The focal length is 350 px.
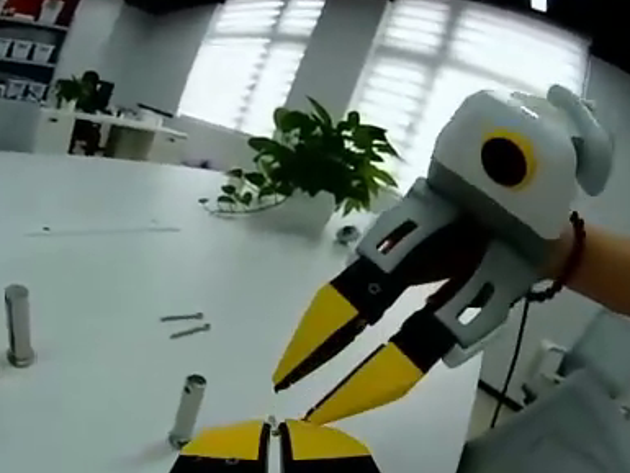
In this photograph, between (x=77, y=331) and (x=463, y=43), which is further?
(x=463, y=43)

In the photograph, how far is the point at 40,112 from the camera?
29.72 inches

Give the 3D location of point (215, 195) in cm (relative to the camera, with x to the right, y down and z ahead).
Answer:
(-28.8, -12.3, 97.7)

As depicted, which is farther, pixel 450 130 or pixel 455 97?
pixel 455 97

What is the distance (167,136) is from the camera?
9.756 ft

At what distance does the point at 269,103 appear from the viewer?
10.719 feet

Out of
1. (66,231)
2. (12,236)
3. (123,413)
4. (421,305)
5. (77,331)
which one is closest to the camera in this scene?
(123,413)

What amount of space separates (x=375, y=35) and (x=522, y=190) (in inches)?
120.67

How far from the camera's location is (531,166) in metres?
0.119

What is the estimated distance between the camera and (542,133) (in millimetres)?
112

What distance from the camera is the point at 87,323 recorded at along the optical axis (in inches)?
10.65

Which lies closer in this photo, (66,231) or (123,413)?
(123,413)

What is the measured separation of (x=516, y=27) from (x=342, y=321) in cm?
299.2

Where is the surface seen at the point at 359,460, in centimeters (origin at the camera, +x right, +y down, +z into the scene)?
(1.3, 5.6, 7.4)

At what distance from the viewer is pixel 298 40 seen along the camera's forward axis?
311.3 cm

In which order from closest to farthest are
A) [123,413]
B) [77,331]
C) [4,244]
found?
[123,413] < [77,331] < [4,244]

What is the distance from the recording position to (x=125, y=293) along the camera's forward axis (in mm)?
345

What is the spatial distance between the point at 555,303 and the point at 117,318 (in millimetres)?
2402

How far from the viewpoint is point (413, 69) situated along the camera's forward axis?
249.6 centimetres

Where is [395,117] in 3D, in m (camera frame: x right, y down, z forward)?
(0.648, -0.945, 2.582)

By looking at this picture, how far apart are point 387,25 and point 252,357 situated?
3.100m

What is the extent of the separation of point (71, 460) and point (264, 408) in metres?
0.169

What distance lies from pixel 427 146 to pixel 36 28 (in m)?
5.024
